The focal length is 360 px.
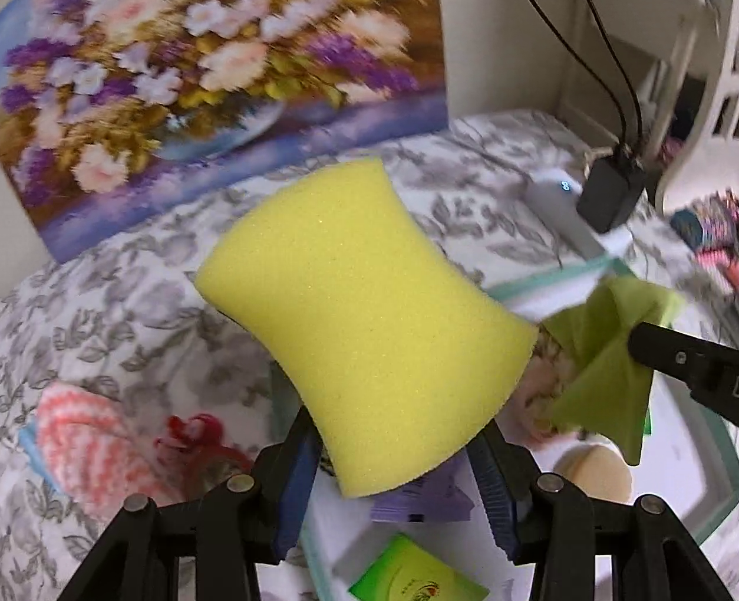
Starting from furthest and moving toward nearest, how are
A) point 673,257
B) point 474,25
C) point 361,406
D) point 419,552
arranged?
point 474,25, point 673,257, point 419,552, point 361,406

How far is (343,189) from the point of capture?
0.107 meters

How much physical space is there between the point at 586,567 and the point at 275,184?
43.0cm

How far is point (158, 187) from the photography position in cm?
38.4

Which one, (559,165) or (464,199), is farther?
(559,165)

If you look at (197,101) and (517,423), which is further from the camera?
(197,101)

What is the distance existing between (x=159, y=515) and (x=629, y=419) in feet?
0.618

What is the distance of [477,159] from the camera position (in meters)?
0.393

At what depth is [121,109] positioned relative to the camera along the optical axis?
0.303 m

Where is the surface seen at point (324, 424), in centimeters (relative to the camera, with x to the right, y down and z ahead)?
(-1.3, 3.5, 9.8)

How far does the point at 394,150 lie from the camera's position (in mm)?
417

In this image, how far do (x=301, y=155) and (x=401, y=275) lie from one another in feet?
1.217

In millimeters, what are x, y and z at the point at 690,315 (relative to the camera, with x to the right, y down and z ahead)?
(306, 9, 244)

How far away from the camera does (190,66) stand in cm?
30.1

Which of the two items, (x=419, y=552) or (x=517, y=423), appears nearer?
(x=419, y=552)

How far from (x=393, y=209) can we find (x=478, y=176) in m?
0.304

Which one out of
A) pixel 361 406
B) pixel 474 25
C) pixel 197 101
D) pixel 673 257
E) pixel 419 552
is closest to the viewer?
pixel 361 406

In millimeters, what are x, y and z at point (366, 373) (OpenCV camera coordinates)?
(-1, 19, 94)

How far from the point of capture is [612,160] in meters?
0.232

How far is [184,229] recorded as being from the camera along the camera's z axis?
37.8 cm

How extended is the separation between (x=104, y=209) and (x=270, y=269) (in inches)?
17.21

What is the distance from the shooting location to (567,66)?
44.9 centimetres

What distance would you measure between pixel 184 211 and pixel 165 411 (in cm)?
25.6
